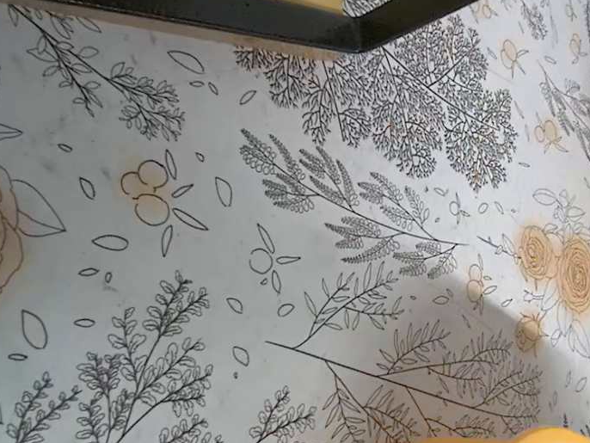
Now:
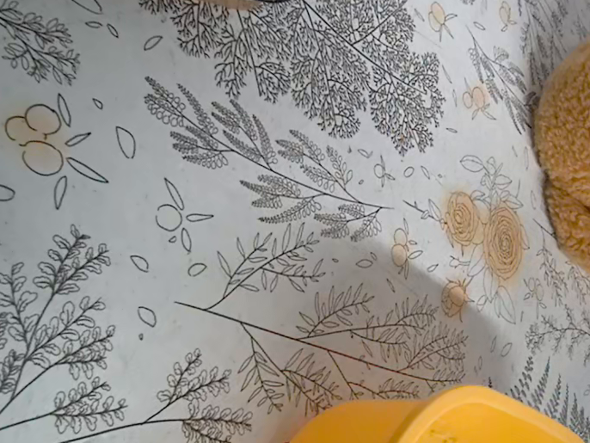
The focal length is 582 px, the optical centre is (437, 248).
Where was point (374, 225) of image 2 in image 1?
[450, 262]
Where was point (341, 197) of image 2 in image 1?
[419, 235]
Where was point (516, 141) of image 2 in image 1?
[588, 172]
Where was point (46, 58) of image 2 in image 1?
[155, 117]
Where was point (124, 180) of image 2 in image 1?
[221, 227]
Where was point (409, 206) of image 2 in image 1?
[484, 241]
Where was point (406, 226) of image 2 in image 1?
[481, 262]
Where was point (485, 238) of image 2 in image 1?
[558, 271]
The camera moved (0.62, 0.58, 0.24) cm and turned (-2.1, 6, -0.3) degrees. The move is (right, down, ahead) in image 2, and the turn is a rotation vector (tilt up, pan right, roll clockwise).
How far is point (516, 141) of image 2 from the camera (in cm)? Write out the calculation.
In image 1: (588, 172)
Lens distortion: small, but non-square pixels can throw off triangulation
Depth ~ 35.4 cm
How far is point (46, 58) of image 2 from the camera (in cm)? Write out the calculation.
In image 1: (155, 117)
Lens distortion: small, but non-square pixels can throw off triangulation
Depth ~ 15.9 cm
